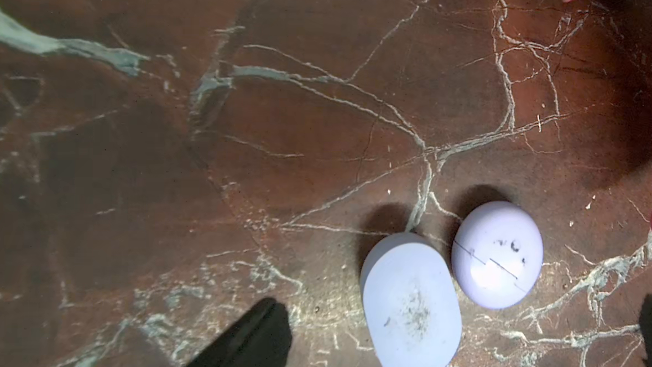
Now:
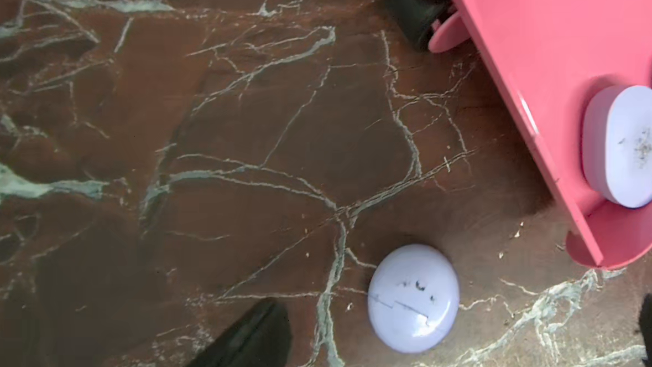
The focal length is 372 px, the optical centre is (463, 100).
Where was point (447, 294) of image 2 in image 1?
[535, 258]
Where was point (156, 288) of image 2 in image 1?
[208, 202]
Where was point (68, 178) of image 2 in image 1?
[89, 38]
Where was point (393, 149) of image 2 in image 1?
[490, 95]
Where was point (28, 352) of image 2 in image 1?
[29, 255]
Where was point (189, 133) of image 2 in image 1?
[262, 18]
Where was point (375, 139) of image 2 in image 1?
[474, 79]
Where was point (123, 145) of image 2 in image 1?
[170, 11]
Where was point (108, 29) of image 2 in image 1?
out of view
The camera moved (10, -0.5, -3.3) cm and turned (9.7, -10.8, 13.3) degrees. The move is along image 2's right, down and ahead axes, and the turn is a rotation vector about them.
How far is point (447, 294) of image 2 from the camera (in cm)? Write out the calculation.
Match in image 1: (535, 258)
Lens distortion: small, but non-square pixels can throw off triangulation
Estimated depth ~ 19.8 cm
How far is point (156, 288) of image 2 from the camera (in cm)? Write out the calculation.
Match in image 1: (208, 202)
Lens distortion: small, but non-square pixels can throw off triangulation
Estimated depth ~ 19.7 cm
